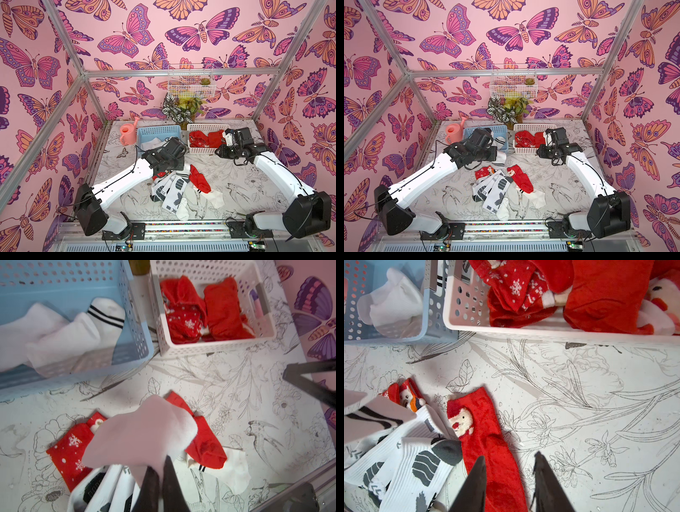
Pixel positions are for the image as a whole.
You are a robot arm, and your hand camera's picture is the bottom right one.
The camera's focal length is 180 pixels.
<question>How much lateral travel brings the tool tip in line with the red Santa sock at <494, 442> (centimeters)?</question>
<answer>Left 2.4 centimeters</answer>
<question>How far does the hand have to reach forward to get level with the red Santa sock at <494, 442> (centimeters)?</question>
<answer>12.7 centimeters</answer>
